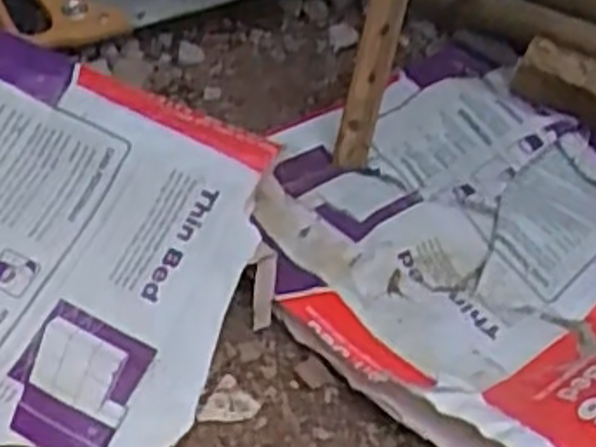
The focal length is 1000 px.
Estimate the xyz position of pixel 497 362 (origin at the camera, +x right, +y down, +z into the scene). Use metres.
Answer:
(0.162, 0.114, 0.850)

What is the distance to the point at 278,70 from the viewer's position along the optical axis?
1047mm

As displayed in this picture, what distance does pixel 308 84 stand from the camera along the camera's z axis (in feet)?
3.465

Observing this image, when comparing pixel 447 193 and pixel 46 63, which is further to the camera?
pixel 447 193

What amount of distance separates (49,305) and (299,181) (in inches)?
11.32

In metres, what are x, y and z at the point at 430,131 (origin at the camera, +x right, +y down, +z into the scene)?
(0.127, -0.090, 1.006)

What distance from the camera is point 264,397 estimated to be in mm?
814

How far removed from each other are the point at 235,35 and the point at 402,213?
0.282 metres

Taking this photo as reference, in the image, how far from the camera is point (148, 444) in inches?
29.54

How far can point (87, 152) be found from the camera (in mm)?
852

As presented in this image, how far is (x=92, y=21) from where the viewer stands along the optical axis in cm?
97.5

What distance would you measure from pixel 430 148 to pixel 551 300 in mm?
190

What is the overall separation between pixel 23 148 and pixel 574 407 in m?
0.498

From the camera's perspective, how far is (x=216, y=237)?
85.5cm

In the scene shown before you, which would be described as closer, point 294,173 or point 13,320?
point 13,320

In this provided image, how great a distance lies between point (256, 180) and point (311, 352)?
0.519ft

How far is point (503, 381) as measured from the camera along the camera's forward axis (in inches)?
32.69

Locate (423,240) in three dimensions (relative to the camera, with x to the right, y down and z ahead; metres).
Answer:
(0.110, 0.016, 0.920)

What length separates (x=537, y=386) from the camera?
2.737 feet

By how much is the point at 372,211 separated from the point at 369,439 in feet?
0.711

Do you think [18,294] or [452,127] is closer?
[18,294]
